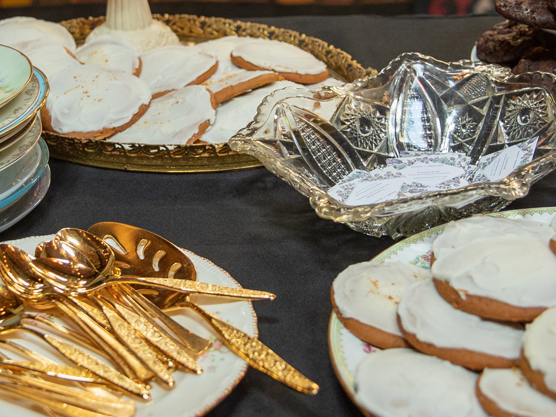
- What's the depth of the gold charger plate at x=199, y=149 in this frame (inches)?
- ~43.8 inches
- distance from the cut glass bowl at x=422, y=141 to the platter of frosted cookie at x=166, y=88 (inches)?
- ~8.9 inches
- Let me know the depth of the platter of frosted cookie at x=166, y=88. In inches, please.
- ~47.8 inches
